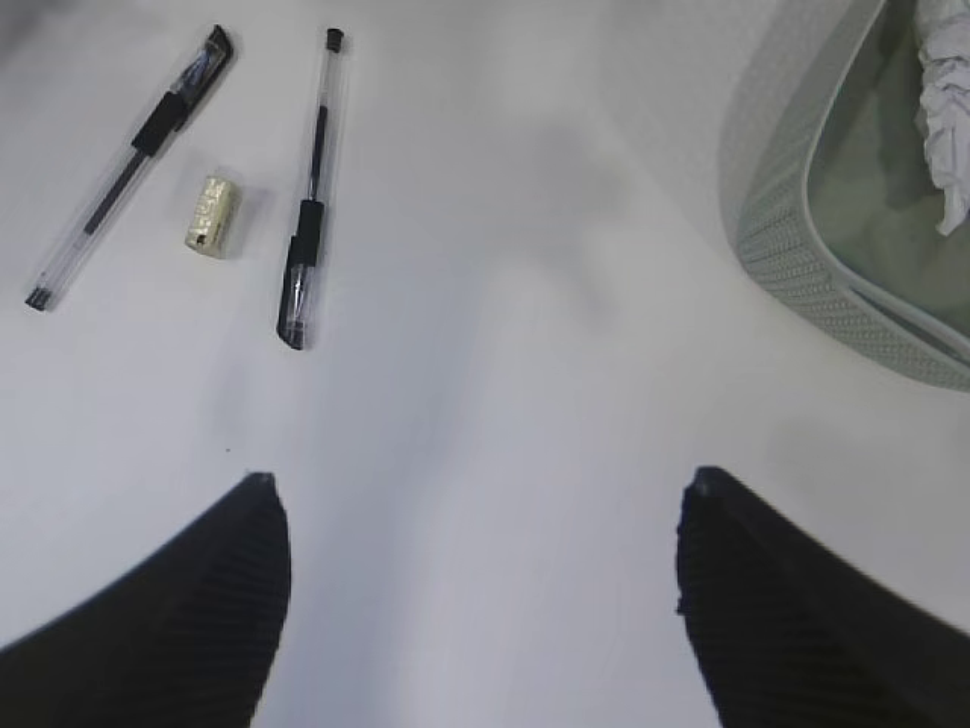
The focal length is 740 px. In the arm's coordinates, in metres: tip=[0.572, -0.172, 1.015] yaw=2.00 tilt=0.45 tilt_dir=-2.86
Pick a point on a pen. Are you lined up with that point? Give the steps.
Pen: at (214, 56)
Where the gripper would land: (437, 398)
Gap right in the image: about -0.100 m
Gap up in the image: about 0.158 m
Image right, in the arm's axes = (cos(yaw), sin(yaw)) = (cos(2.00), sin(2.00)) = (-0.416, 0.909)
Image up, in the arm's axes = (-sin(yaw), cos(yaw)) = (-0.909, -0.416)
Move = gap right * image right + gap up * image up = -0.100 * (-0.416, 0.909) + 0.158 * (-0.909, -0.416) = (-0.102, -0.157) m
Goal = tip + move = (0.572, -0.172) + (-0.102, -0.157) = (0.470, -0.329) m
Distance to move = sqrt((-0.102)^2 + (-0.157)^2) = 0.187 m
Lined up (within 0.02 m)? 0.187 >= 0.02, so no
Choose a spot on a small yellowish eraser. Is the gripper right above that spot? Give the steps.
Small yellowish eraser: at (217, 200)
Where the gripper would land: (437, 398)
Gap right in the image: about -0.094 m
Gap up in the image: about 0.087 m
Image right, in the arm's axes = (cos(yaw), sin(yaw)) = (cos(2.00), sin(2.00)) = (-0.416, 0.909)
Image up, in the arm's axes = (-sin(yaw), cos(yaw)) = (-0.909, -0.416)
Move = gap right * image right + gap up * image up = -0.094 * (-0.416, 0.909) + 0.087 * (-0.909, -0.416) = (-0.040, -0.122) m
Goal = tip + move = (0.572, -0.172) + (-0.040, -0.122) = (0.532, -0.294) m
Distance to move = sqrt((-0.040)^2 + (-0.122)^2) = 0.128 m
Lined up (within 0.02 m)? 0.128 >= 0.02, so no
